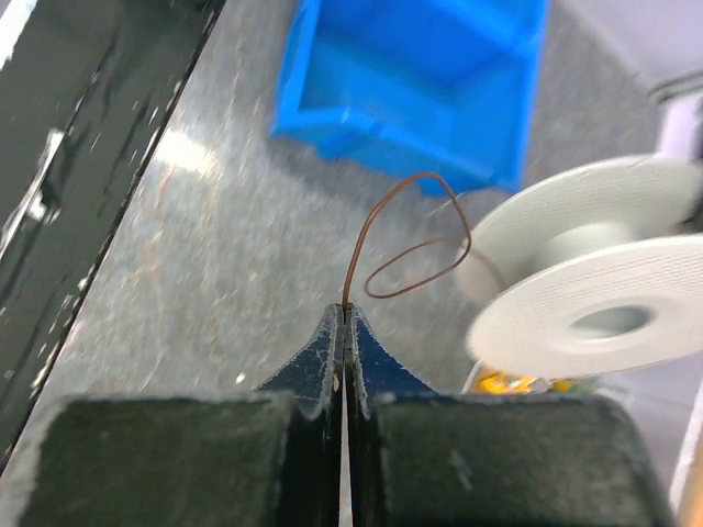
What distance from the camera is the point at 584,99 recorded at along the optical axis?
0.652 metres

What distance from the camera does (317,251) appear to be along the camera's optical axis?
450 mm

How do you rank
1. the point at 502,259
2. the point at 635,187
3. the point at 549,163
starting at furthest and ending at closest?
1. the point at 549,163
2. the point at 502,259
3. the point at 635,187

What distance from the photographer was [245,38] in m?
0.413

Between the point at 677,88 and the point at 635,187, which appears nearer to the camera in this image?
the point at 635,187

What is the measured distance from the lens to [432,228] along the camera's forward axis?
1.699ft

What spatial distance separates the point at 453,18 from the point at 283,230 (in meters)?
0.257

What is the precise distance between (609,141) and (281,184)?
21.91 inches

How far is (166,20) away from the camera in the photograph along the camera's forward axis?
378 millimetres

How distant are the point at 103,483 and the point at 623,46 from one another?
0.957 metres

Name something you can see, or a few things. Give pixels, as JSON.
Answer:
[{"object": "very thin dark wire", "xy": [414, 248]}]

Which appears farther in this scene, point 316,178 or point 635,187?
point 316,178

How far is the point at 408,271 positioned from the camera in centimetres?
50.2

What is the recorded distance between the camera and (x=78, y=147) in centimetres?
34.8

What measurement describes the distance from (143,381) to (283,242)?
18.0cm

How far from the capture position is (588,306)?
275 millimetres

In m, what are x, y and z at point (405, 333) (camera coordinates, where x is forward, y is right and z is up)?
(0.501, 0.066, -0.081)

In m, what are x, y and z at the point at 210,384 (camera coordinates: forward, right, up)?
(0.400, -0.130, -0.113)
